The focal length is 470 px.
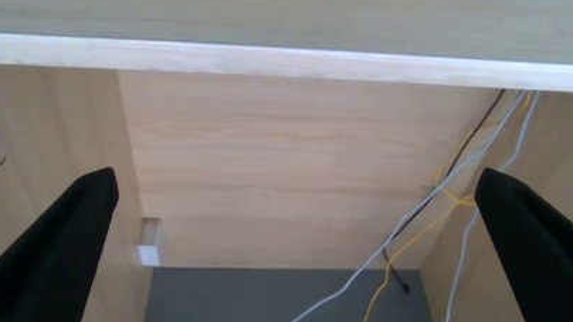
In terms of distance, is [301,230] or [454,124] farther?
[301,230]

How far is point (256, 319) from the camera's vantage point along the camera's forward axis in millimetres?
1125

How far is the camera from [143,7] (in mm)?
277

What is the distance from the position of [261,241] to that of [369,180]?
31.6 centimetres

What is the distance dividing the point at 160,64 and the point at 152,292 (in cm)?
100.2

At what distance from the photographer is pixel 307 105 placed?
887 mm

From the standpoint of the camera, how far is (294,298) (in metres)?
1.172

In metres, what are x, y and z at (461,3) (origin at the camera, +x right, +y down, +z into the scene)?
(0.114, -0.102, 0.324)

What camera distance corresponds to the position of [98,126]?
2.319 ft

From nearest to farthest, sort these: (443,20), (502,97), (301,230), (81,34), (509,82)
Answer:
(81,34), (509,82), (443,20), (502,97), (301,230)

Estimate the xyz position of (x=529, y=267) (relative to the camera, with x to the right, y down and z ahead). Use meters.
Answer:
(0.055, 0.024, 0.108)

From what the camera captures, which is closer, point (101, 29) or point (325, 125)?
point (101, 29)

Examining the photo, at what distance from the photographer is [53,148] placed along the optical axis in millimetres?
527

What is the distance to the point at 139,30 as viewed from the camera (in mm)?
254

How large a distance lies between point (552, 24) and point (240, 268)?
1012 mm

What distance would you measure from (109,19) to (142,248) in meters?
0.839

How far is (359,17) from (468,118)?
711 mm

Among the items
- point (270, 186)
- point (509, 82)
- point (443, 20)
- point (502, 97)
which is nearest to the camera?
point (509, 82)

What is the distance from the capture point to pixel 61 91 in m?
0.556

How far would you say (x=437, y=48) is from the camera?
0.892 feet

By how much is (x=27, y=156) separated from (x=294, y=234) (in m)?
0.759

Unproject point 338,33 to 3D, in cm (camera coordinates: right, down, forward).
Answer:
(2.8, -7.1, 27.5)

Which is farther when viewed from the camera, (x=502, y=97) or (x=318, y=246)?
(x=318, y=246)
